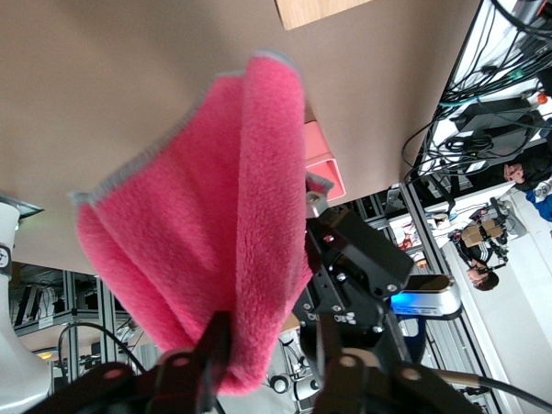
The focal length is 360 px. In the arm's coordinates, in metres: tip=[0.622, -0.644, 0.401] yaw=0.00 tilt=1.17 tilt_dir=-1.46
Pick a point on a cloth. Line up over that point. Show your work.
Cloth: pixel (193, 232)
Spot straight below the gripper: (239, 190)
Gap right in the image ≈ -0.025 m
Gap up in the image ≈ 0.010 m (as if seen from straight overhead; perspective puts the point's pixel below the landing spot)
Image right, in the arm's axes = (cos(yaw), sin(yaw)) = (cos(0.00), sin(0.00)) = (1.000, 0.000)
Image up, in the arm's axes = (-sin(yaw), cos(yaw)) = (0.000, 1.000)
Move = gap right · image right + gap up · image up = -0.025 · (1.000, 0.000) + 0.010 · (0.000, 1.000) = (-0.025, 0.010) m
Target = tip + move = (0.622, -0.644) + (-0.025, 0.010) = (0.597, -0.634) m
Distance to move = √((-0.025)² + 0.010²) = 0.027 m
Already lined up (within 0.02 m)? 0.027 ≥ 0.02, so no
